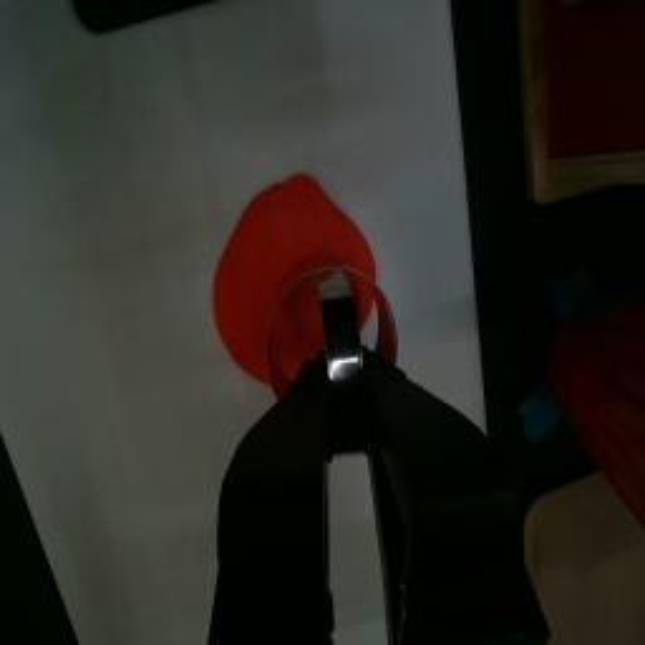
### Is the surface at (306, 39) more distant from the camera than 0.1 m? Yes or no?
yes

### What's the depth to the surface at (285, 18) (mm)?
~215 mm

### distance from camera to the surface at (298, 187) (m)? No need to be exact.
~0.23 m

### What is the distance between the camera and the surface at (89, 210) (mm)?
~223 mm

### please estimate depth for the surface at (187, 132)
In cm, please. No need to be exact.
~22 cm

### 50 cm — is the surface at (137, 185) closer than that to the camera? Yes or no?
yes

